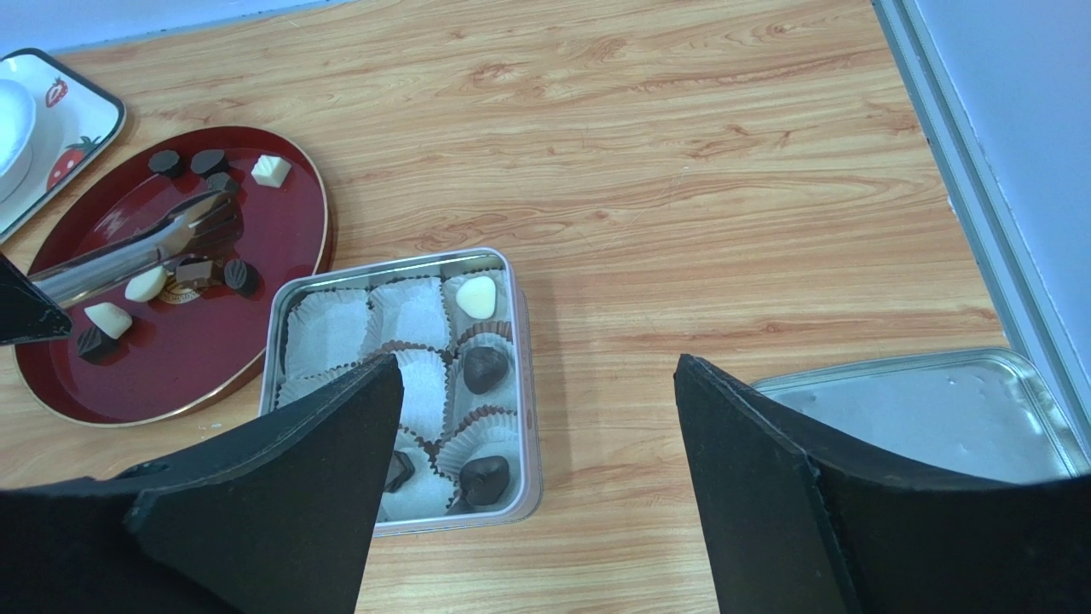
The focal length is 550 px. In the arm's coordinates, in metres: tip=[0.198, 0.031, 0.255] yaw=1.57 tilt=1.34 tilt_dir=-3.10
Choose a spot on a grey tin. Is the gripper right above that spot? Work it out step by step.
Grey tin: pixel (956, 408)
Where the gripper would land: (598, 489)
Gap right in the image ≈ 0.232 m
Gap up in the image ≈ 0.043 m
Image right, in the arm's axes = (cos(yaw), sin(yaw)) = (cos(1.57), sin(1.57)) = (0.001, 1.000)
Image up, in the arm's axes = (-sin(yaw), cos(yaw)) = (-1.000, 0.001)
Move = gap right × image right + gap up × image up = 0.232 × (0.001, 1.000) + 0.043 × (-1.000, 0.001) = (-0.043, 0.232) m
New position = tip + move = (0.198, 0.031) + (-0.043, 0.232) = (0.155, 0.263) m
Distance to move = √((-0.043)² + 0.232²) = 0.236 m
Lined up (within 0.02 m)? 0.236 ≥ 0.02, so no
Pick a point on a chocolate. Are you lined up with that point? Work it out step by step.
Chocolate: pixel (482, 359)
Where the gripper would land: (598, 489)
Gap right in the image ≈ -0.076 m
Gap up in the image ≈ 0.087 m
Image right, in the arm's axes = (cos(yaw), sin(yaw)) = (cos(1.57), sin(1.57)) = (0.001, 1.000)
Image up, in the arm's axes = (-sin(yaw), cos(yaw)) = (-1.000, 0.001)
Move = gap right × image right + gap up × image up = -0.076 × (0.001, 1.000) + 0.087 × (-1.000, 0.001) = (-0.087, -0.076) m
New position = tip + move = (0.198, 0.031) + (-0.087, -0.076) = (0.111, -0.045) m
Distance to move = √((-0.087)² + (-0.076)²) = 0.116 m
Lined up (within 0.02 m)? 0.116 ≥ 0.02, so no
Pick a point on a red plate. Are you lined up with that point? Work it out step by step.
Red plate: pixel (187, 359)
Where the gripper would land: (598, 489)
Gap right in the image ≈ -0.343 m
Gap up in the image ≈ 0.112 m
Image right, in the arm's axes = (cos(yaw), sin(yaw)) = (cos(1.57), sin(1.57)) = (0.001, 1.000)
Image up, in the arm's axes = (-sin(yaw), cos(yaw)) = (-1.000, 0.001)
Move = gap right × image right + gap up × image up = -0.343 × (0.001, 1.000) + 0.112 × (-1.000, 0.001) = (-0.112, -0.343) m
New position = tip + move = (0.198, 0.031) + (-0.112, -0.343) = (0.086, -0.312) m
Distance to move = √((-0.112)² + (-0.343)²) = 0.361 m
Lined up (within 0.02 m)? 0.361 ≥ 0.02, so no
